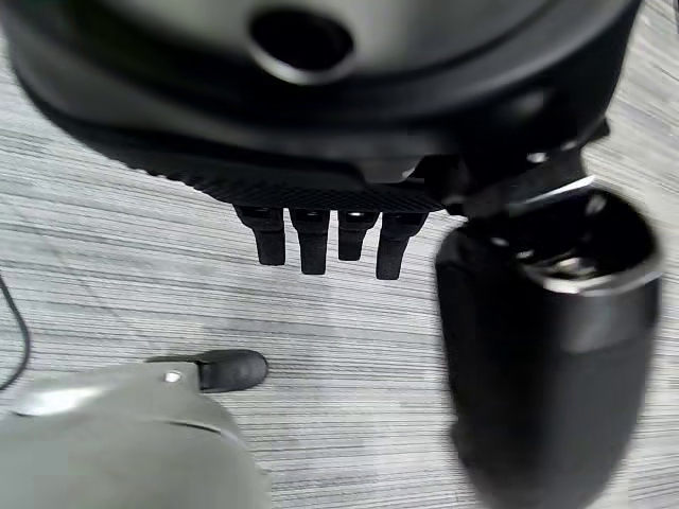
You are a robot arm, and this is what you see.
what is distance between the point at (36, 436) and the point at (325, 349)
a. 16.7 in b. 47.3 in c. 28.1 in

a

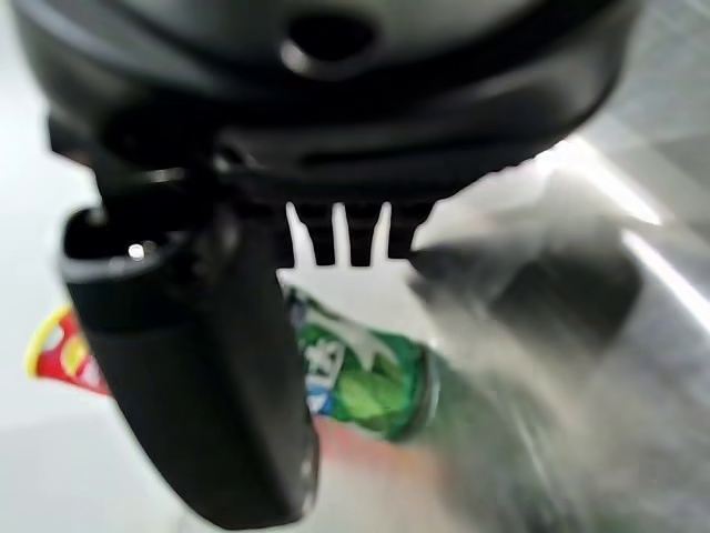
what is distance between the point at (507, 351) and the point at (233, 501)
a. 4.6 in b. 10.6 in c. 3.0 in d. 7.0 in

a

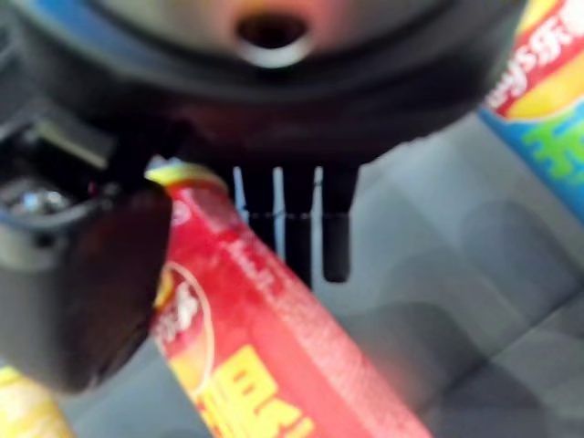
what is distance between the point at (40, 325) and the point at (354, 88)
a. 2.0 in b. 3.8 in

b

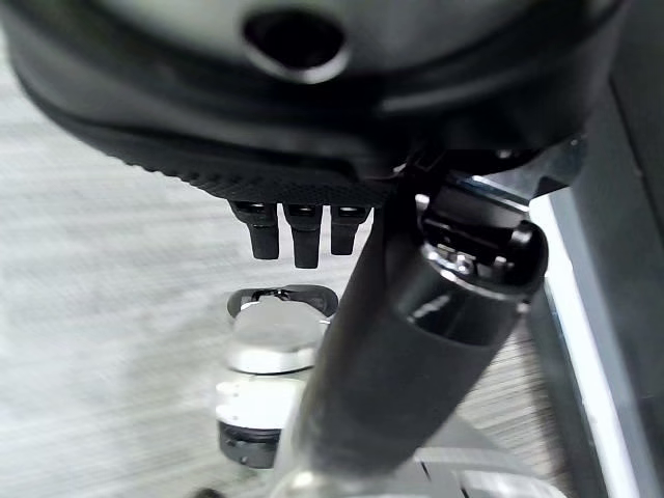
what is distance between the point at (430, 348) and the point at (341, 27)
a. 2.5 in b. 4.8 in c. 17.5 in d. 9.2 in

a

